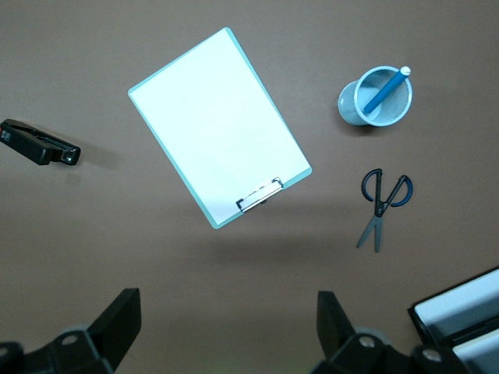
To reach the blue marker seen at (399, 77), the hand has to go right.
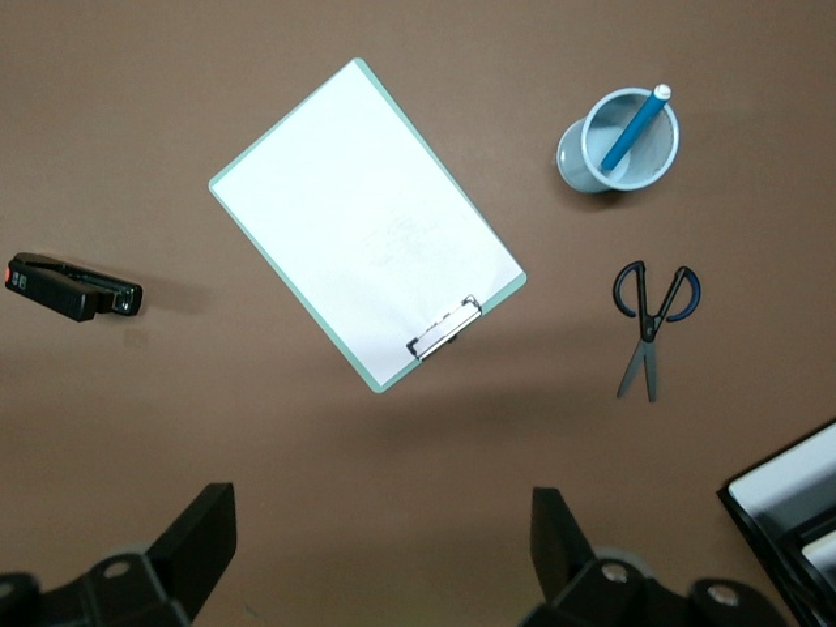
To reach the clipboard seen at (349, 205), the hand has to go left.
